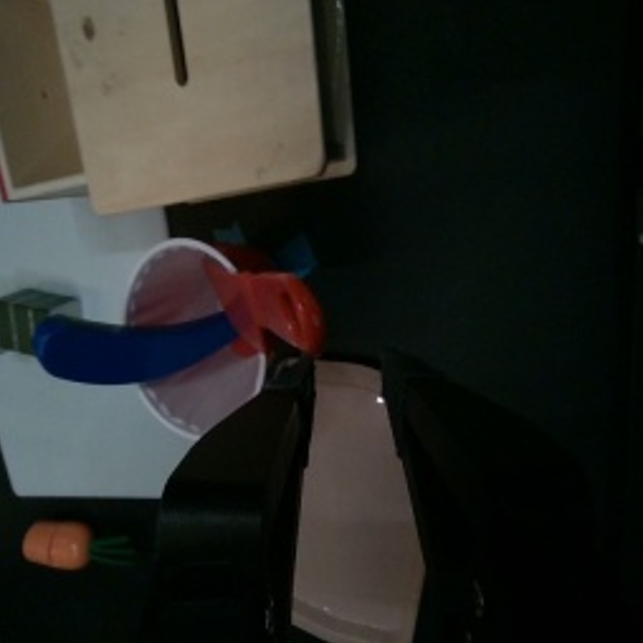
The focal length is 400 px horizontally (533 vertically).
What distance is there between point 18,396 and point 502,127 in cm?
52.9

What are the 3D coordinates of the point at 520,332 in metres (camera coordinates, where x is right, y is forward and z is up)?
(0.156, 0.308, -0.007)

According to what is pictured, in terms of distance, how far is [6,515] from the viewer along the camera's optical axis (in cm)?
49.9

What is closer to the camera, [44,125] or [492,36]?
[492,36]

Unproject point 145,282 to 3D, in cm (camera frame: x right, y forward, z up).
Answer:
(-11.5, 25.7, 1.9)

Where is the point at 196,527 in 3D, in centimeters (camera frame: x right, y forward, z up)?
(-2.2, 7.0, -2.7)

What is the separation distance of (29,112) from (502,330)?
0.377 m

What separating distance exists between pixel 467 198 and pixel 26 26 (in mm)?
339

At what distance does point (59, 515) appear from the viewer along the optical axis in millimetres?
475

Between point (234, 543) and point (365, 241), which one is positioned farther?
point (365, 241)

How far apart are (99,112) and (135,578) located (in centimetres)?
41.1

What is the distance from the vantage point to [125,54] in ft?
0.715

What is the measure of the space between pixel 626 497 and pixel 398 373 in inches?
12.31

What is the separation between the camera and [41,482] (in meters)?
0.470

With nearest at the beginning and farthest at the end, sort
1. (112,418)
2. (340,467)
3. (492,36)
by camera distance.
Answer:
(492,36) < (340,467) < (112,418)

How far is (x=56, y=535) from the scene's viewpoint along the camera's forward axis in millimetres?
449

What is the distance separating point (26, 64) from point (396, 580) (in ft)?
1.470

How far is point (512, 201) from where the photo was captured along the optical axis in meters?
0.289

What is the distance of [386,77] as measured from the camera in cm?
29.1

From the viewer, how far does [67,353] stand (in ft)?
0.709

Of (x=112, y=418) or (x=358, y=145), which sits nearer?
(x=358, y=145)

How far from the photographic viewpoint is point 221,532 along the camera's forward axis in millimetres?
70

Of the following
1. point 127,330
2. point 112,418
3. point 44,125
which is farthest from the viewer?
point 112,418
